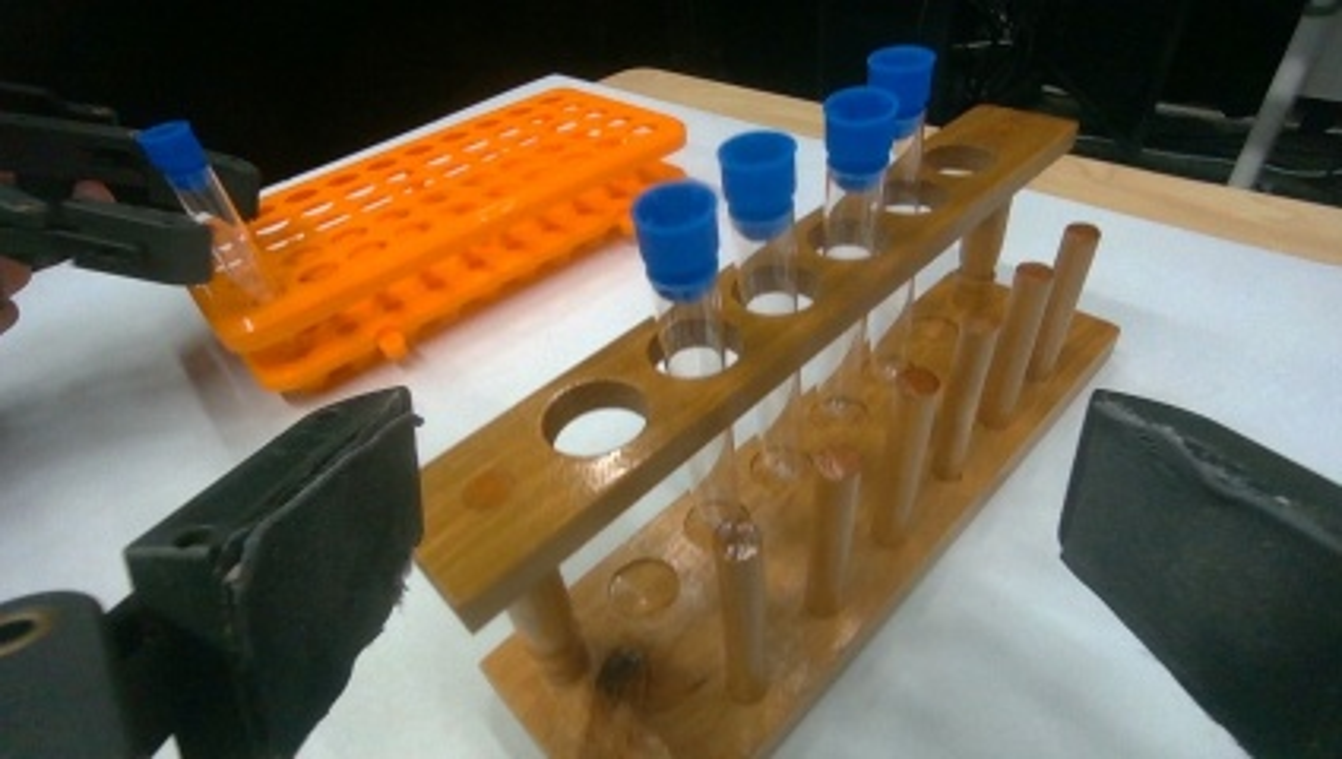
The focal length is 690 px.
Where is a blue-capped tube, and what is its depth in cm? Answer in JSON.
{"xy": [169, 143], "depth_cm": 22.6}
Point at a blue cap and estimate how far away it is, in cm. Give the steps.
Position in the image: (672, 207)
Endpoints: (675, 181), (675, 298)
Span in the image = 298 - 181 = 117 px
Real span ≈ 2.2 cm
Distance = focal length * real span / span in the image = 690 * 2.2 / 117 = 13.0 cm
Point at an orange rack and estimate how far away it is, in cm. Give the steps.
Position in the image: (413, 232)
Endpoints: (214, 328), (682, 128)
Span in the image = sqrt((682 - 214)^2 + (328 - 128)^2) = 509 px
Real span ≈ 23.7 cm
Distance = focal length * real span / span in the image = 690 * 23.7 / 509 = 32.1 cm
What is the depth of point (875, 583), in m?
0.186
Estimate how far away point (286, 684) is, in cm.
6.2
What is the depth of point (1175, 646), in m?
0.072
